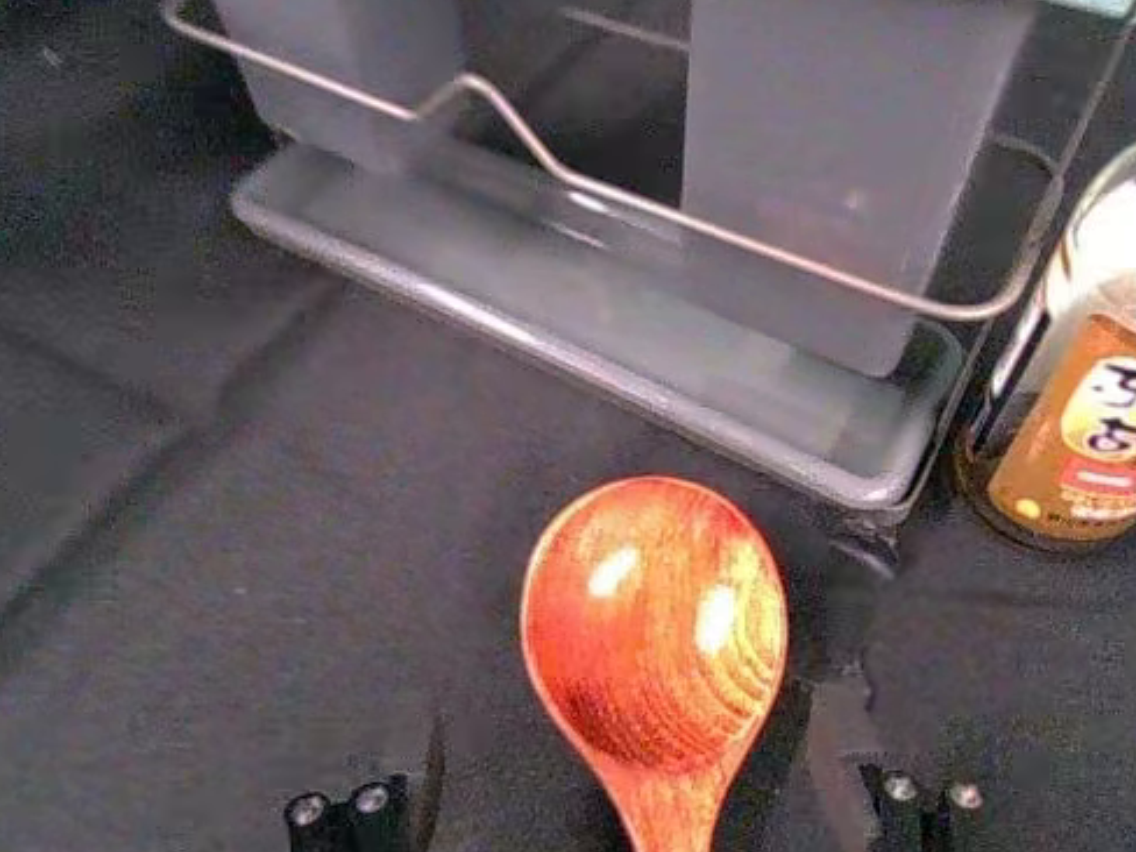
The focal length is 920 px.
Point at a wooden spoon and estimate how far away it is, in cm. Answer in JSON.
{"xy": [657, 625], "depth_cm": 21.0}
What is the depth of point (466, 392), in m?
0.275
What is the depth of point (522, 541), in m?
0.247
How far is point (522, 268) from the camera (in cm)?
29.8
